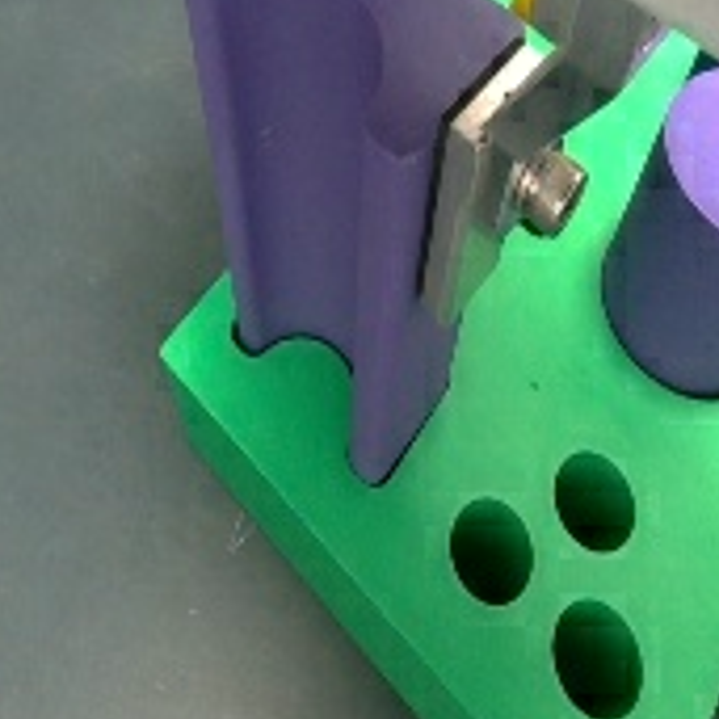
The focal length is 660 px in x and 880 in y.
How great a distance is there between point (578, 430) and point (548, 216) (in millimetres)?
90

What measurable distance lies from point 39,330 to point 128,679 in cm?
11.4

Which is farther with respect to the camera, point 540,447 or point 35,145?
point 35,145

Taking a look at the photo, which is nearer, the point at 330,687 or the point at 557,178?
the point at 557,178

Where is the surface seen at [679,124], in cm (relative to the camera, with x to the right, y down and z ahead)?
(8.4, -4.7, 17.6)

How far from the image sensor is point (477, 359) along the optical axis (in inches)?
7.99

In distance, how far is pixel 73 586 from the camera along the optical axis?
0.224m

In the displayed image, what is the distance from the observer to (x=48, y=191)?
0.945 ft

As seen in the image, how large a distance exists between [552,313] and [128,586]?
0.516 ft

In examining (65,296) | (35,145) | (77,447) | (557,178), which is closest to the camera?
(557,178)

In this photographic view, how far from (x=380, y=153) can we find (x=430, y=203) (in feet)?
0.056

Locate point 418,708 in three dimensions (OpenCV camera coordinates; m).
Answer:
(0.017, 0.077, 0.200)

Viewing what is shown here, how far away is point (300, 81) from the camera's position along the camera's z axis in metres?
0.153

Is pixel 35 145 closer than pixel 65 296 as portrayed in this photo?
No

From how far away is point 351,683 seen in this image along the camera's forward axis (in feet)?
0.710

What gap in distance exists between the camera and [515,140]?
0.362ft

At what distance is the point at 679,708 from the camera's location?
169 mm

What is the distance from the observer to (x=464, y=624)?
0.572 ft

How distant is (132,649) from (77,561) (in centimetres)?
3.2

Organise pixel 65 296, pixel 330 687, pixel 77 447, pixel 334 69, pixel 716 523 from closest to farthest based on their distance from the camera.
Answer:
pixel 334 69, pixel 716 523, pixel 330 687, pixel 77 447, pixel 65 296

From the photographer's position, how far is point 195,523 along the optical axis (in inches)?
9.22

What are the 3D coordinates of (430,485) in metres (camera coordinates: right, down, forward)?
(0.020, 0.026, 0.187)

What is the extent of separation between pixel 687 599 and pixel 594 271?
0.258ft
